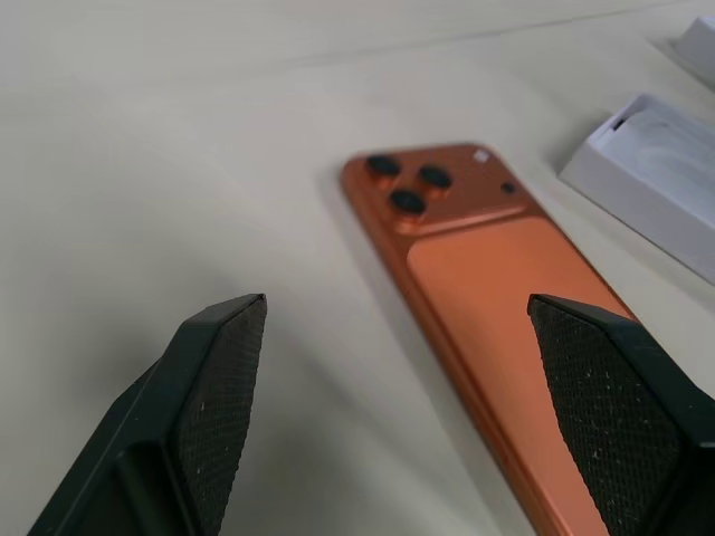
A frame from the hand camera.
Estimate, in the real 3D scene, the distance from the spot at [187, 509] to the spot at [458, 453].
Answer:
around 7.7 cm
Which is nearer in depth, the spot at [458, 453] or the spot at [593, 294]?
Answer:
the spot at [458, 453]
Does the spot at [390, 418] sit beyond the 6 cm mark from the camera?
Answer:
yes
